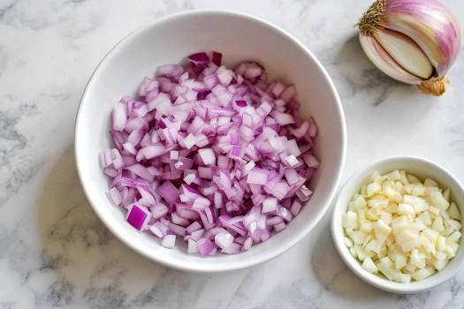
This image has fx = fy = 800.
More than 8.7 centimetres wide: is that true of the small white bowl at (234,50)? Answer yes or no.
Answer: yes
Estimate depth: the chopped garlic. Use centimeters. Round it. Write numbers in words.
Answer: forty-two centimetres
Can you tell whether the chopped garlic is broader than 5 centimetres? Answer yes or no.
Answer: yes
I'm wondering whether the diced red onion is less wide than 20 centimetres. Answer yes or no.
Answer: yes
